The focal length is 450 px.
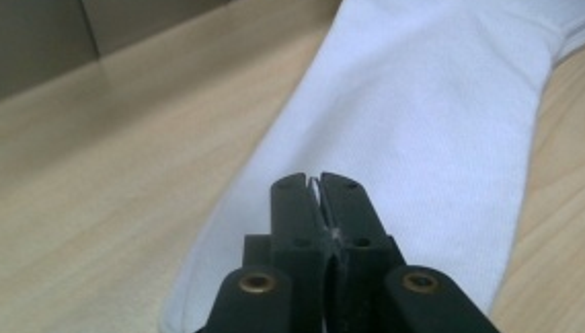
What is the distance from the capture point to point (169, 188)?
0.462 feet

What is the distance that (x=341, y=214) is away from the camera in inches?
3.49

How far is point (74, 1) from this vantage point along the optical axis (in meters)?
0.139

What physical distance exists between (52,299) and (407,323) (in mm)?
100

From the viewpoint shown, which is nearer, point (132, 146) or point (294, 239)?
point (294, 239)

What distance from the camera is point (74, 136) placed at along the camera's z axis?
0.147m

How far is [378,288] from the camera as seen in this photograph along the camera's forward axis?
76 mm

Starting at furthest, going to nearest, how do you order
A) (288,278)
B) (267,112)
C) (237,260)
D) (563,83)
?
(563,83)
(267,112)
(237,260)
(288,278)

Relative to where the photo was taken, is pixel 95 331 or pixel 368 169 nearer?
pixel 95 331

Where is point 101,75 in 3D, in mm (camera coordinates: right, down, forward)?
(-70, -34, 162)

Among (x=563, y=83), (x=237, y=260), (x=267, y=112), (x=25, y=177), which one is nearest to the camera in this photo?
(x=237, y=260)

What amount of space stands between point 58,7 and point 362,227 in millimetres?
118

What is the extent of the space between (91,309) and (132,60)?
0.093 m

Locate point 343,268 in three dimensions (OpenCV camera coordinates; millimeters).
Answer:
(9, 18, 78)

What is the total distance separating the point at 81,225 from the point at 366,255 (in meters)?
0.093

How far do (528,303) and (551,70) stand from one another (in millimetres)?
103

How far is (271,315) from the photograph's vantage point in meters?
0.063

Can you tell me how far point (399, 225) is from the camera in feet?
0.421

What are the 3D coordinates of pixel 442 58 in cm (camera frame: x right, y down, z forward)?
(5.8, -4.2, 17.8)

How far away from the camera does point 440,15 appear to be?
0.625ft

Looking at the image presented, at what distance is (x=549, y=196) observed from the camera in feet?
0.514

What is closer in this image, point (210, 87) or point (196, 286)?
point (196, 286)

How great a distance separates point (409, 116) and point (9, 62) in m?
0.134
